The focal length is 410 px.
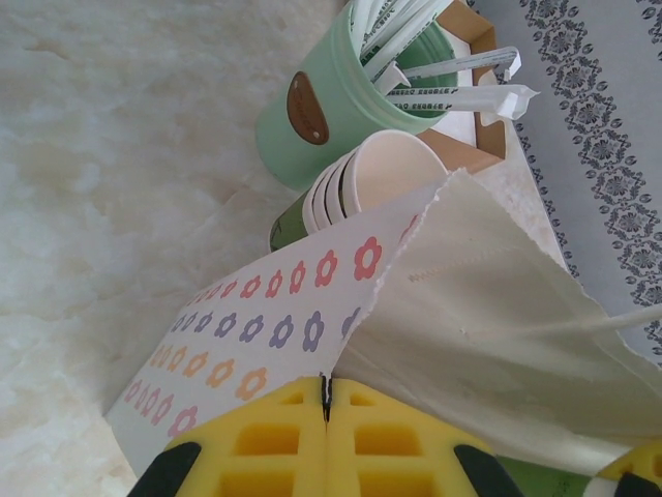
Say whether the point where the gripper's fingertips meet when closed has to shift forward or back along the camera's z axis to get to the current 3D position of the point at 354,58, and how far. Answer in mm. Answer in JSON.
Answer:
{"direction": "forward", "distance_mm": 167}

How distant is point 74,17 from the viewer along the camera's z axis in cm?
32.5

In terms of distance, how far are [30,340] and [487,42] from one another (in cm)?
61.9

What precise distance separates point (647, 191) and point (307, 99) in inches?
22.04

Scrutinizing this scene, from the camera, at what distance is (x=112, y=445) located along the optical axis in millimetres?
278

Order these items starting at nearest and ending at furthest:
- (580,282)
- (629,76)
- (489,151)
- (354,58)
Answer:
(354,58), (489,151), (629,76), (580,282)

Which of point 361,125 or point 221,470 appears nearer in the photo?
point 221,470

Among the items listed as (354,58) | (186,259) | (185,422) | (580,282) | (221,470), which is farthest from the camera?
(580,282)

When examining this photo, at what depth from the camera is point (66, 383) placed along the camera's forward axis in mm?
273

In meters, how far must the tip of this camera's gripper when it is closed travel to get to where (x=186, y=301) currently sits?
0.26

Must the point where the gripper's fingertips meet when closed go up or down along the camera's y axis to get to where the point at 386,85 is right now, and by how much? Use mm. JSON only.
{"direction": "up", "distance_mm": 138}

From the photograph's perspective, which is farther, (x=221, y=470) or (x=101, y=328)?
(x=101, y=328)

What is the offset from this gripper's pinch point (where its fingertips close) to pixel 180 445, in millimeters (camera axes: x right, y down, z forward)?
(-23, -4, -30)

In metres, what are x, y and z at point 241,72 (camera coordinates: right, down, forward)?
(-0.081, -0.175, 0.396)

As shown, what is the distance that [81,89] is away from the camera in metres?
0.32

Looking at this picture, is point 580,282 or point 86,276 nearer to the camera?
point 86,276

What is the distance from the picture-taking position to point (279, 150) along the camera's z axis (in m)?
0.36

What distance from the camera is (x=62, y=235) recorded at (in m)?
0.29

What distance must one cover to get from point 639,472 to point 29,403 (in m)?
0.33

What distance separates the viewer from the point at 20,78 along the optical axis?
0.971 ft

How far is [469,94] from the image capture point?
28.2 centimetres

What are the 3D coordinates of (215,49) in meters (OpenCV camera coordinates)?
(-0.104, -0.194, 0.386)

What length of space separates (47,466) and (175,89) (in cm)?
30.1

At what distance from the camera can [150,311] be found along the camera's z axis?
1.017 ft

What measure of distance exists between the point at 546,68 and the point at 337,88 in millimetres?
541

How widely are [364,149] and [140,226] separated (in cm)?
18.8

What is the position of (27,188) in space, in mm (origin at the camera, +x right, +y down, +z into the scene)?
(-210, -44, 284)
